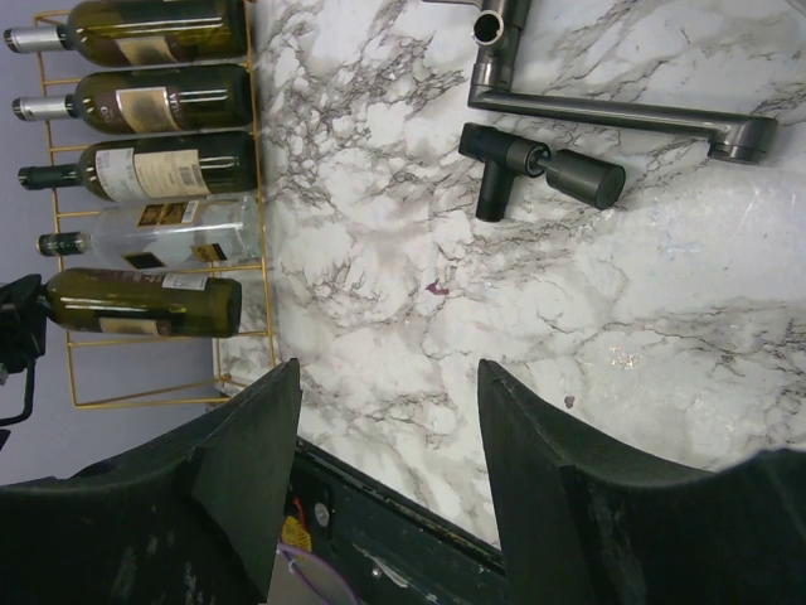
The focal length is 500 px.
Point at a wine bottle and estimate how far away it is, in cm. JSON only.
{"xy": [194, 97], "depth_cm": 58.1}
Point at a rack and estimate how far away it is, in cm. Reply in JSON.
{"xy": [102, 403], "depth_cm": 74.7}
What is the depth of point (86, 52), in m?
0.600
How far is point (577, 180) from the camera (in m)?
0.298
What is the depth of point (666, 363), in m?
0.294
